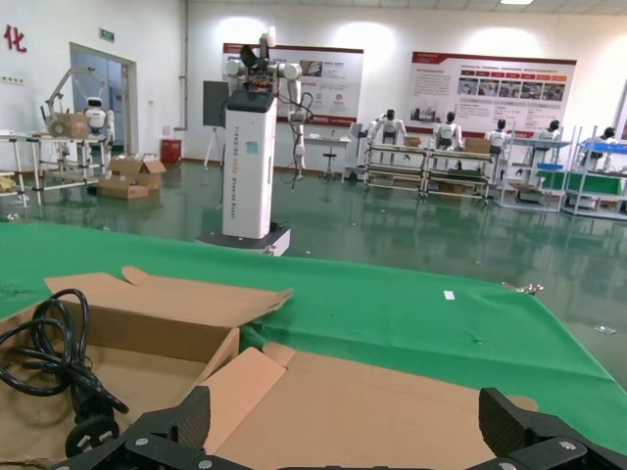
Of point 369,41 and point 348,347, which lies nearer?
point 348,347

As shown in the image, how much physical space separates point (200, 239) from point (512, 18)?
6.248 metres

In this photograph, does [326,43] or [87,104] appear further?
[326,43]

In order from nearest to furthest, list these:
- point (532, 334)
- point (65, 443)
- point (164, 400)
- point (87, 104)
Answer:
point (65, 443), point (164, 400), point (532, 334), point (87, 104)

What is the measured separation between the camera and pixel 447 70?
6280mm

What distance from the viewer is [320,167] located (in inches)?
270.02

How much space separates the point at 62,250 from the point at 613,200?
6924 mm

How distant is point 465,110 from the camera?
250.85 inches

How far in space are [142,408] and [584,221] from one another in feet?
20.054

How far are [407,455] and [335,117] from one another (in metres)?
6.763

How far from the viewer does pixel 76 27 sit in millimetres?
5045

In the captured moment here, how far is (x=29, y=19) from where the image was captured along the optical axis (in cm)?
450.8

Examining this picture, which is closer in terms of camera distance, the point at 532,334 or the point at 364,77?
the point at 532,334

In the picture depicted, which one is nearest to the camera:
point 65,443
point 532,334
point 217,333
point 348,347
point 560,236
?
point 65,443

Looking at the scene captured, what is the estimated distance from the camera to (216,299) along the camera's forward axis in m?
0.607

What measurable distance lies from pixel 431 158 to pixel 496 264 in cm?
322.1

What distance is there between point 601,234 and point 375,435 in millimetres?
5423

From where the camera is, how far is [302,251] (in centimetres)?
326.7

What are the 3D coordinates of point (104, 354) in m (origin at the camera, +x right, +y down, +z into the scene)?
(-0.250, 0.139, 0.449)

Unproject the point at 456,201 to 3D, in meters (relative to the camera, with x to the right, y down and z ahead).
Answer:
(2.127, -0.547, 5.809)

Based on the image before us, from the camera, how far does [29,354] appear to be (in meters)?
0.402

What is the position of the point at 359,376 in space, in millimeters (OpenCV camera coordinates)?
(49, 158, 434)

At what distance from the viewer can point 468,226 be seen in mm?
4479
